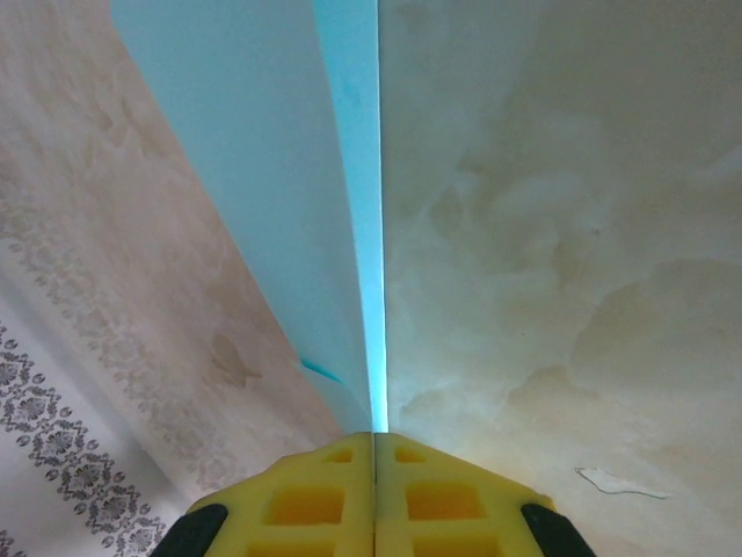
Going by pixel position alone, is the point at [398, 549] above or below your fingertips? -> The point at [398, 549] appears below the fingertips in the image.
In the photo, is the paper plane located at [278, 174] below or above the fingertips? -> The paper plane located at [278, 174] appears above the fingertips in the photo.
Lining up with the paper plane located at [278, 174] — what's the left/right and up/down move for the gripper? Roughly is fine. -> Left by 1 inch, then up by 2 inches.
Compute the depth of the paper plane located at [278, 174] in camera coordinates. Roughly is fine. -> 4 inches.
